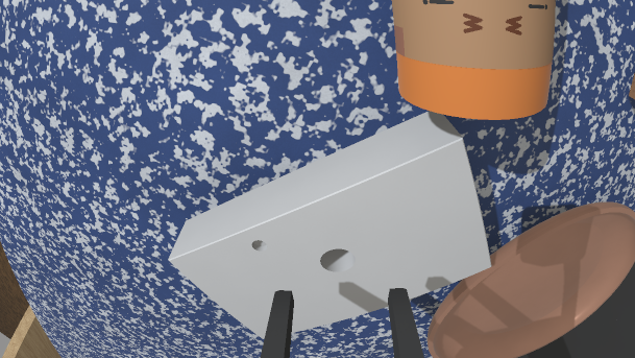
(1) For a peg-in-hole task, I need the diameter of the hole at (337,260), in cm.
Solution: 1.6 cm
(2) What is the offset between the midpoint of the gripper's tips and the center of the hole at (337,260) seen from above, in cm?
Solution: 0.6 cm
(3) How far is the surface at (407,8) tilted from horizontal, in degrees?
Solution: 70°
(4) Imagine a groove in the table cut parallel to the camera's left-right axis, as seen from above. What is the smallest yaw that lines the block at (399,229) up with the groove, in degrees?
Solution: 28°
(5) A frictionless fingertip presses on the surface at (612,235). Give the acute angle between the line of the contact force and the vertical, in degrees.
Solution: 20°
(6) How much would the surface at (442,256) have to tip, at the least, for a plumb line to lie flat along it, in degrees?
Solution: 90°
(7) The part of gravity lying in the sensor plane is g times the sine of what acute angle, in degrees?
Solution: 34°
